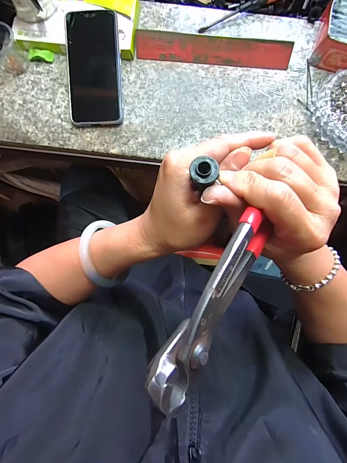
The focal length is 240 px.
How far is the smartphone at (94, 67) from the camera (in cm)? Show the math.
Edges: (91, 10), (97, 126)
Actual size across the line of sight ≈ 16.5 cm
Size in pixels = √((97 − 91)² + (126 − 10)²) = 116 px
Depth = focal length × actual size ÷ size in pixels = 240 × 16.5 ÷ 116 = 34.1 cm
